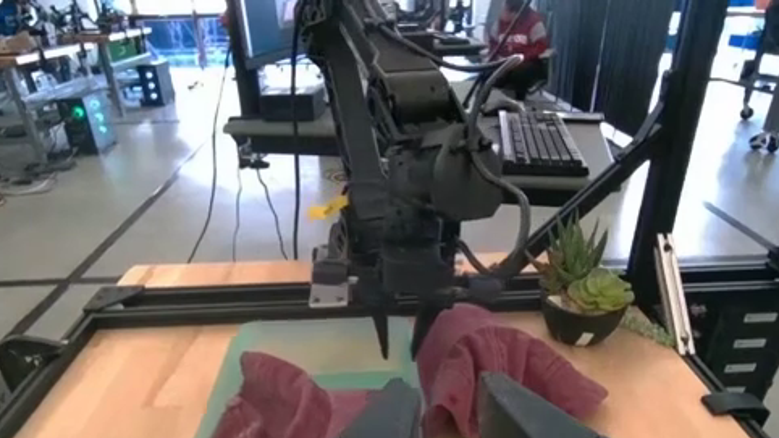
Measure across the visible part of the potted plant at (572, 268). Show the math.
Real span: about 14.6 cm
Endpoints: (555, 229), (602, 339)
Span in pixels = sqrt((602 - 555)^2 + (339 - 229)^2) = 120 px
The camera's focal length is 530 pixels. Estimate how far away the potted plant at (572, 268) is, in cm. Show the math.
Depth = focal length * real span / span in pixels = 530 * 14.6 / 120 = 64.5 cm
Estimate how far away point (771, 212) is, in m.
3.090
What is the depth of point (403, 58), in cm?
48.4
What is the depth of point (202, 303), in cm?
72.2
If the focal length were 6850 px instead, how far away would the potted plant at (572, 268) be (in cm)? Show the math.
Depth = focal length * real span / span in pixels = 6850 * 14.6 / 120 = 833.4 cm
